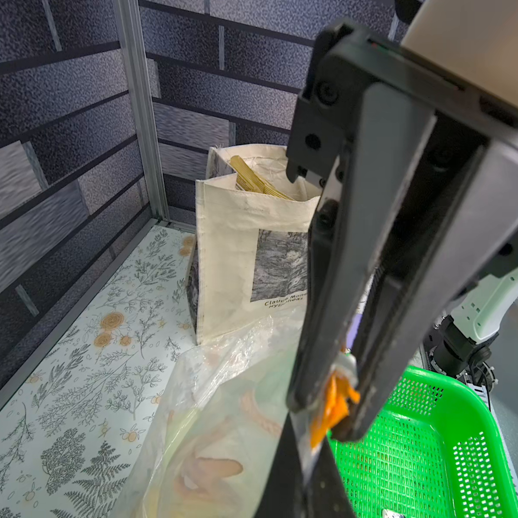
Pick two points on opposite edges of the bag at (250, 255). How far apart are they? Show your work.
Real size ≈ 36.2 cm
Edge pixels: (244, 325), (262, 144)
Size in the image = √((262 - 244)² + (325 - 144)²) = 182 px
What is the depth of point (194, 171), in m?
0.781
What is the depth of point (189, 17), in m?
0.579
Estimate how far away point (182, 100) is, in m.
0.675
